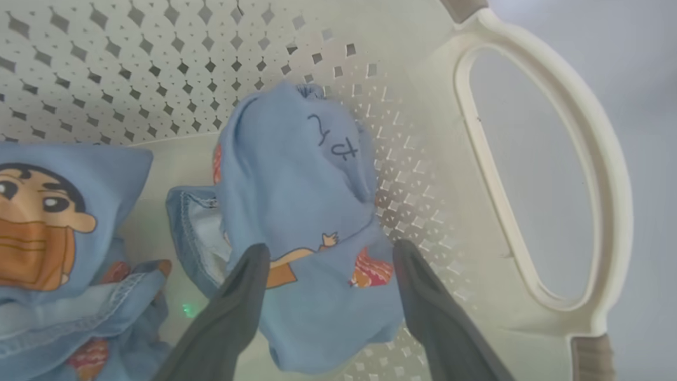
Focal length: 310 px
[request] Looking at this photo, is the surface at (517, 175) farther from the camera than the surface at (13, 69)? Answer yes or no.
[reply] Yes.
[request] Has the surface at (154, 355) got more than 300 millimetres of space between it and the camera? Answer yes or no.
[reply] No.
[request] Check: the surface at (534, 227) nearer than 300 millimetres to camera? Answer yes or no.
[reply] No.
[request] I need to know: is the surface at (4, 53) over 80 millimetres from the camera? Answer yes or no.
[reply] Yes.
[request] What's the distance from my viewpoint to the surface at (672, 368)? Give it in millimetres. Just the number.
[reply] 345
[request] How far does the surface at (134, 359) lie from the point of view of this shot? Give it in millimetres. Just the number.
[reply] 180
